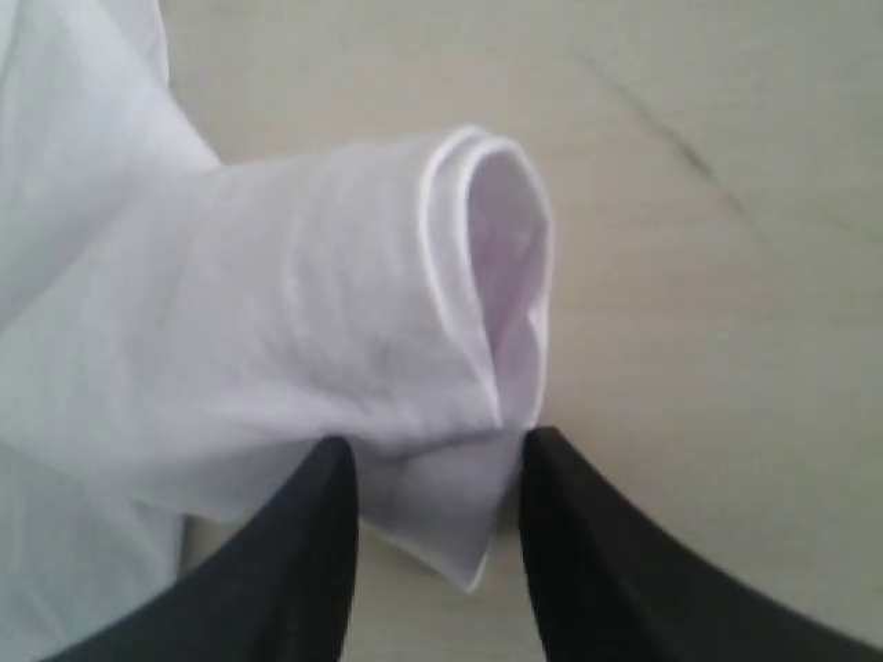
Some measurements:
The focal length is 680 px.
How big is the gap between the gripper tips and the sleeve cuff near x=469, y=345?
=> 3.1cm
